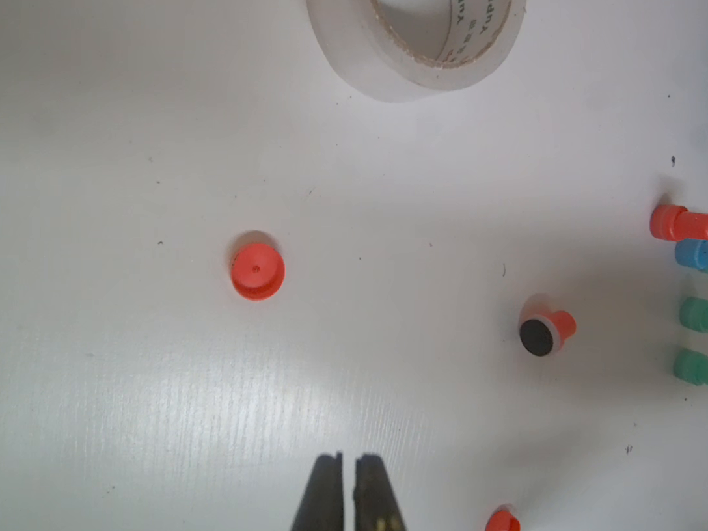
To get the small green cap at (697, 369) to the horizontal middle of the wrist-camera image, which way does it need to be moved sideways? Return JSON.
=> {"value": "left"}
To put the small green cap at (697, 369) where the red cap at (258, 269) is, should it go right or left in the photo? Return JSON.
=> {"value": "left"}
Looking at the red cap at (258, 269), would the small green cap at (697, 369) have to come closer to the camera or go farther from it to end up there? Return JSON.
=> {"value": "closer"}
